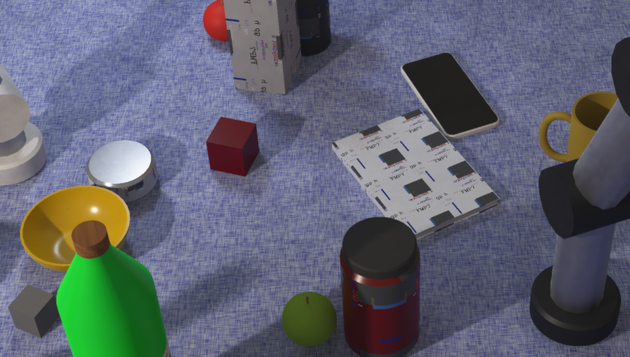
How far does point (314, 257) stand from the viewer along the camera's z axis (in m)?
1.400

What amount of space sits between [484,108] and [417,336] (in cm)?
38.7

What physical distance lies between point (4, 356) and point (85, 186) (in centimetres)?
23.4

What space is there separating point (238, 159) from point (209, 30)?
268 mm

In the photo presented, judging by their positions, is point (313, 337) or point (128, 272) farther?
point (313, 337)

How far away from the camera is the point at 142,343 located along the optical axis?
1.076 metres

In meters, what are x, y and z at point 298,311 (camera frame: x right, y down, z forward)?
(-0.018, 0.141, 1.277)

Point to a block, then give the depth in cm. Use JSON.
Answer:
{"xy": [34, 311], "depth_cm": 131.9}

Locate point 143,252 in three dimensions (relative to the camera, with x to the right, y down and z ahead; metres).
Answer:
(-0.204, 0.088, 1.421)

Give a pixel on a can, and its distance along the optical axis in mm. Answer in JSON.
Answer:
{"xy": [123, 169], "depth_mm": 1472}

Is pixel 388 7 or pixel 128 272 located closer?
pixel 128 272

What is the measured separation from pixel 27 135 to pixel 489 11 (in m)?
0.669

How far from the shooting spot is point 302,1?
1.594m

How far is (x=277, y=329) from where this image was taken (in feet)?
4.355

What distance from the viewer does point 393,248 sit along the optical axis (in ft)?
3.947

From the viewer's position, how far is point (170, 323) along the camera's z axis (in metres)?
1.343

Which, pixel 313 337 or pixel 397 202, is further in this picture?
pixel 397 202

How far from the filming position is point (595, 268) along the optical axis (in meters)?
1.228

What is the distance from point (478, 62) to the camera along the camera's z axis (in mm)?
1635
